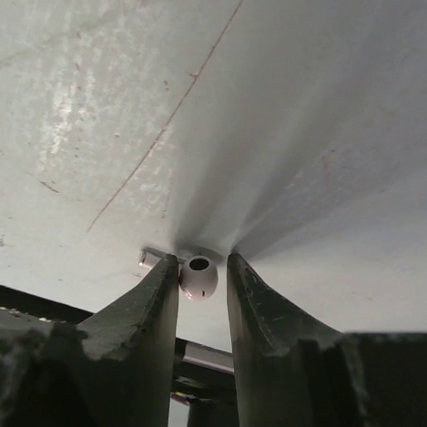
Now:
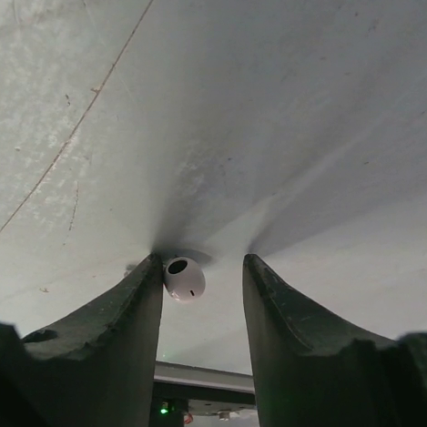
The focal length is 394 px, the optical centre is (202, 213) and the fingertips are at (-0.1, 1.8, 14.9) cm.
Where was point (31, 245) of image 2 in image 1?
[126, 230]
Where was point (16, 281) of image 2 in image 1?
[112, 263]
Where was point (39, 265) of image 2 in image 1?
[133, 250]
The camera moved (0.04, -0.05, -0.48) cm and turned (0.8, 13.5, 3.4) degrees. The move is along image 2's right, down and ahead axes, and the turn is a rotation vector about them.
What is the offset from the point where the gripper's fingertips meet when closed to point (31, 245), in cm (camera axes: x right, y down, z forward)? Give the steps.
In image 1: (126, 230)
Lens distortion: small
Without the rotation = (126, 230) rotated by (-0.8, -13.5, -3.4) degrees = (25, 245)
Parallax in x = 25 - 31 = -6 px, too small to triangulate
Depth: about 13.7 cm
Right of the camera = (x - centre x) * depth / focal length = (31 - 202) * 13.7 / 394 = -5.9 cm
Down from the camera = (y - centre y) * depth / focal length = (245 - 213) * 13.7 / 394 = 1.1 cm
Offset = (right, down, depth) - fingertips = (-5.9, 1.1, 13.7) - (-0.1, 1.8, 14.9) = (-5.8, -0.7, -1.2) cm
If I closed now, would that point be between the fingertips? no
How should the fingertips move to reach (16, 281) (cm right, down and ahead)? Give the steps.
In image 1: (112, 263)
Lens distortion: small
Without the rotation = (112, 263) rotated by (-0.8, -13.5, -3.4) degrees = (10, 282)
Parallax in x = 10 - 16 = -6 px, too small to triangulate
Depth: about 16.0 cm
Right of the camera = (x - centre x) * depth / focal length = (16 - 202) * 16.0 / 394 = -7.6 cm
Down from the camera = (y - centre y) * depth / focal length = (281 - 213) * 16.0 / 394 = 2.8 cm
Offset = (right, down, depth) - fingertips = (-7.6, 2.8, 16.0) - (-0.1, 1.8, 14.9) = (-7.5, 1.0, 1.1) cm
If I closed now, would that point be between the fingertips? no
